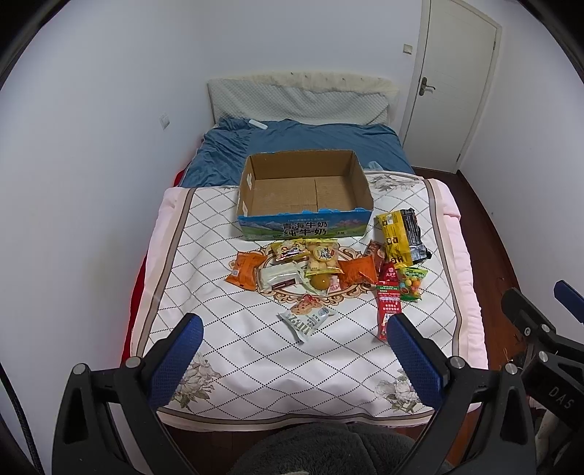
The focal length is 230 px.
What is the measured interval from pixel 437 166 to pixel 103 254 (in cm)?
285.4

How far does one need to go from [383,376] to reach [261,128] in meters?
1.745

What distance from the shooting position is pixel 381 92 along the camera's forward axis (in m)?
1.353

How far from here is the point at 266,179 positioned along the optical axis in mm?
737

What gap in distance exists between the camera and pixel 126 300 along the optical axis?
80.7 cm

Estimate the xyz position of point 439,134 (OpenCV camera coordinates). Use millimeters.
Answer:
(1459, -1157, 1660)

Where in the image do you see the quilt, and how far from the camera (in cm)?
(204,263), 57.6 cm

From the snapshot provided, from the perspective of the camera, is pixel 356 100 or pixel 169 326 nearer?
pixel 169 326

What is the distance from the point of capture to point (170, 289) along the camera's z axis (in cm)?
54.3

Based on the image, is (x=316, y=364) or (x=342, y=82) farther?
(x=342, y=82)

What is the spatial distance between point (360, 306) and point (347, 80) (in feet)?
5.495

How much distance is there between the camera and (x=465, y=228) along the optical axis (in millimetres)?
1558

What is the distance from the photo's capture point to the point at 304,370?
1.449ft

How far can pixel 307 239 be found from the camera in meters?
0.630

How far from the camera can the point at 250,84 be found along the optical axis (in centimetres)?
138.4

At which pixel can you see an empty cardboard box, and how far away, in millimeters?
(305,199), 698 millimeters

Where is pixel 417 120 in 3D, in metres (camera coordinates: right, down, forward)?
(1.156, -1.204, 1.579)

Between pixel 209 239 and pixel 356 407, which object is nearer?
pixel 356 407

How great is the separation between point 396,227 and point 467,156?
225.4cm

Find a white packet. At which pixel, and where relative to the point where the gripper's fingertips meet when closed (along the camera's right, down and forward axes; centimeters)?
[305, 322], offset (2.8, 10.9, 31.6)
